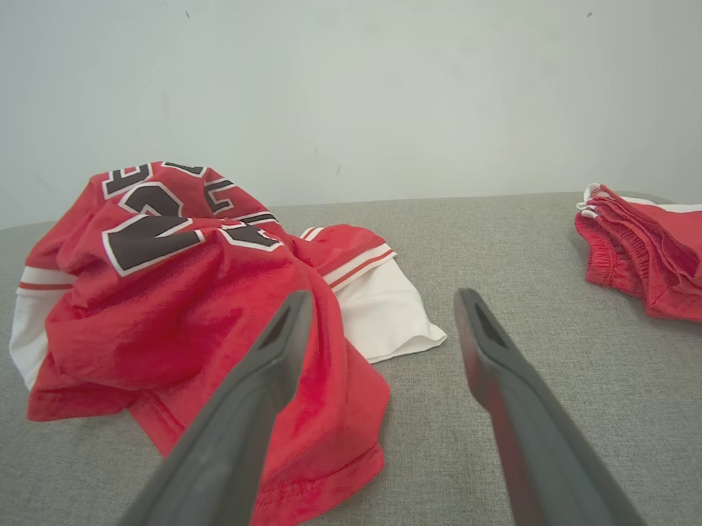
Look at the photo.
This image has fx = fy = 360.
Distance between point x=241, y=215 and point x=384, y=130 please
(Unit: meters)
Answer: Around 0.40 m, point to point.
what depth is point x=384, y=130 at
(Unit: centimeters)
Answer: Looks like 60 cm.
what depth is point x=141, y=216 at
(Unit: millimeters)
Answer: Looks like 217 mm.
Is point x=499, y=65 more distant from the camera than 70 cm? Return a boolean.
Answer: false
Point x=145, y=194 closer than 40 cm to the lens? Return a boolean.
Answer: true
